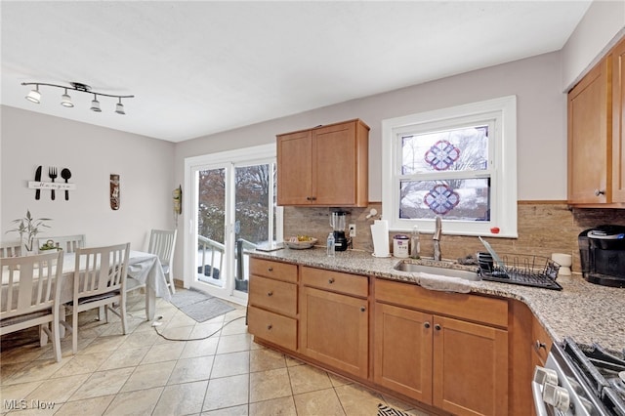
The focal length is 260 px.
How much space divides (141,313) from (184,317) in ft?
1.89

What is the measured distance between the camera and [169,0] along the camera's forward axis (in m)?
1.40

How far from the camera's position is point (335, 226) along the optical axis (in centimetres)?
266

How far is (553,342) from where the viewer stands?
976mm

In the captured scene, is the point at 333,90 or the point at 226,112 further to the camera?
the point at 226,112

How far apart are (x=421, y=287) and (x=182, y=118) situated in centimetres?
330

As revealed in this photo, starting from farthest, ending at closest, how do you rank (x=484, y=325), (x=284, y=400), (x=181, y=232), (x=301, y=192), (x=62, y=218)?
(x=181, y=232) → (x=62, y=218) → (x=301, y=192) → (x=284, y=400) → (x=484, y=325)

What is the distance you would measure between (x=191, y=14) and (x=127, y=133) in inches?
123

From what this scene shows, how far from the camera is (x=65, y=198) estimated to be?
332cm

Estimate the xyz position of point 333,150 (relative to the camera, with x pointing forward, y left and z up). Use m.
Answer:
(2.46, -0.20, 0.54)

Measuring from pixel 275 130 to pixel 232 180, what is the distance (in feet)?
3.36

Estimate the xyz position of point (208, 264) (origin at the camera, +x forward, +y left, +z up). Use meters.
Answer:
(4.15, 1.66, -0.90)

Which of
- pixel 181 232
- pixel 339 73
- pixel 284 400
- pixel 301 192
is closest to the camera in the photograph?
pixel 284 400

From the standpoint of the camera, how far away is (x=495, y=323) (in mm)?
1458

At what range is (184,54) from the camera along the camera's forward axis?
1912 millimetres

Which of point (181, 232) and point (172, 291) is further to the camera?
point (181, 232)

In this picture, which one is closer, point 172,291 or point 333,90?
point 333,90

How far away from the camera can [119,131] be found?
3.79 m

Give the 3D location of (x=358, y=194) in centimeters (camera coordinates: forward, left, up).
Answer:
(238, -43, 12)

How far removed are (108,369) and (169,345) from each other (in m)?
0.48

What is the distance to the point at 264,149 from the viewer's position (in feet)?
11.1

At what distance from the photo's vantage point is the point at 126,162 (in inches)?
152

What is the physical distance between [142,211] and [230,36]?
3.38 m
